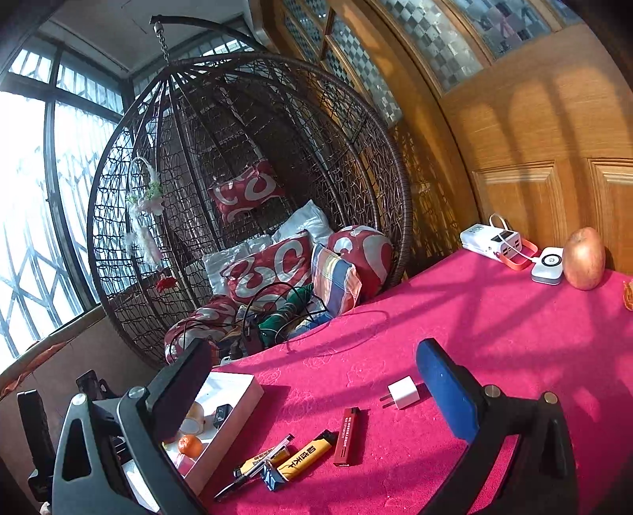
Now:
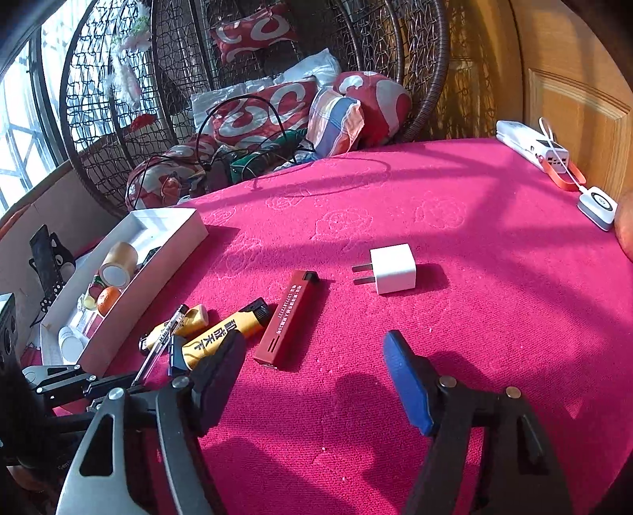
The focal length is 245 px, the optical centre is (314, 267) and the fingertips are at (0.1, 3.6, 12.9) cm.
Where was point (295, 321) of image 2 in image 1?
[353, 437]
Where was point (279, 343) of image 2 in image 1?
[346, 451]
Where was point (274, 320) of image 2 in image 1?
[340, 440]
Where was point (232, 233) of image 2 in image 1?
[285, 390]
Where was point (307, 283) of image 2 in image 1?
[354, 414]
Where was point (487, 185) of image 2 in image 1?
[461, 302]
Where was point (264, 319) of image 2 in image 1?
[332, 441]
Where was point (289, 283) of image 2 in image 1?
[342, 417]
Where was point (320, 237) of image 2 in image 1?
[353, 383]
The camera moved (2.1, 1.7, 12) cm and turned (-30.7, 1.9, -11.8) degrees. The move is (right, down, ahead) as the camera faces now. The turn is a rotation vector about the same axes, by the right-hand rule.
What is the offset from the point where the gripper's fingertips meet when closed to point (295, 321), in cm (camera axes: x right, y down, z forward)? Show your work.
In image 1: (353, 437)
Lens distortion: too large to triangulate
Depth by eye ≈ 16.3 cm
Right of the camera = (x − centre x) × depth ÷ focal length = (295 − 314) × 16.3 ÷ 245 = -1.3 cm
Down from the camera = (y − centre y) × depth ÷ focal length = (321 − 267) × 16.3 ÷ 245 = 3.6 cm
From the fingertips = (right, down, depth) − fingertips = (-1.3, 3.6, 16.3) − (0.1, 3.6, 12.9) = (-1.4, 0.0, 3.4) cm
Would closing now pinch that exact spot? no
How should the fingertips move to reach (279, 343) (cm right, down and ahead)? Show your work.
In image 1: (346, 451)
Lens distortion: too large to triangulate
Depth by eye ≈ 14.9 cm
Right of the camera ≈ -2.2 cm
Down from the camera ≈ 4.9 cm
From the fingertips = (right, down, depth) − fingertips = (-2.2, 4.9, 14.9) − (0.1, 3.6, 12.9) = (-2.3, 1.3, 2.0) cm
Would closing now pinch that exact spot? no
